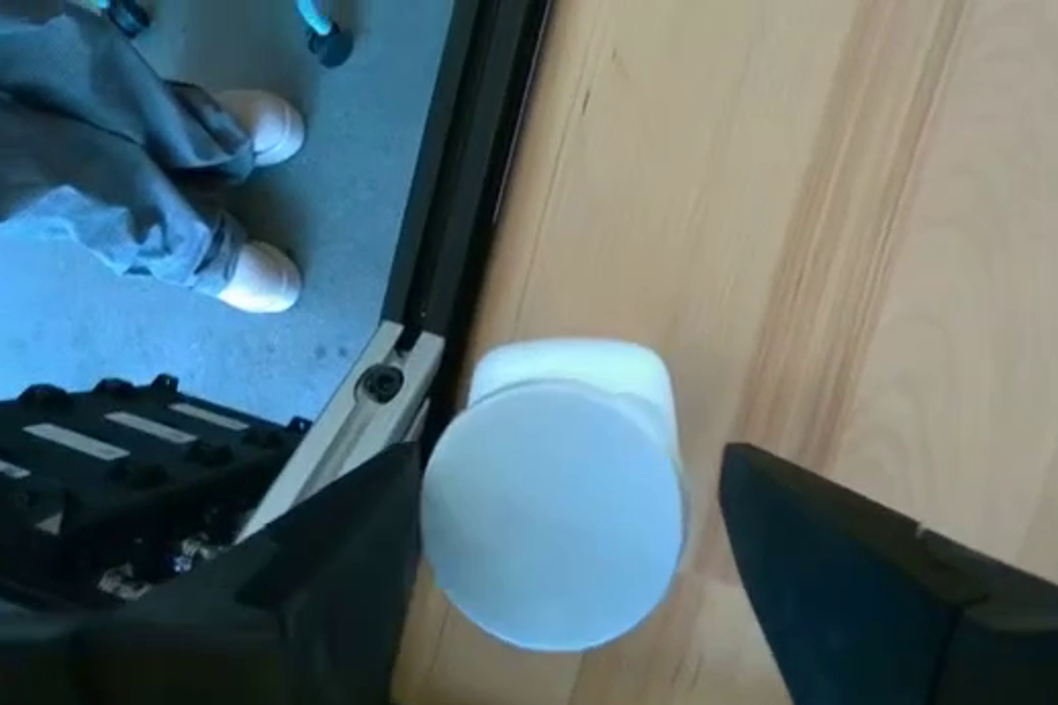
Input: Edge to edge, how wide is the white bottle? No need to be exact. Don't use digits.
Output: three centimetres
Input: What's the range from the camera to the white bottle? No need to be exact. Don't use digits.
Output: eight centimetres
